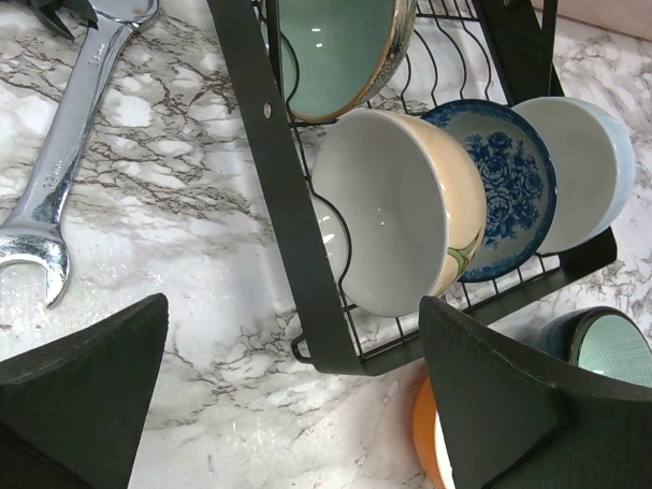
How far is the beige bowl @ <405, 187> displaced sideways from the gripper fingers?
right by 5.8 centimeters
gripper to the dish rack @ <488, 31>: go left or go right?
right
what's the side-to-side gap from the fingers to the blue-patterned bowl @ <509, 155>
right by 13.0 centimeters
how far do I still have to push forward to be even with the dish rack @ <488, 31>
roughly 34.3 centimeters
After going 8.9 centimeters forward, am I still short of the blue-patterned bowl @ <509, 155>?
yes
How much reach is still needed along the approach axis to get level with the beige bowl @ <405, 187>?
roughly 9.4 centimeters
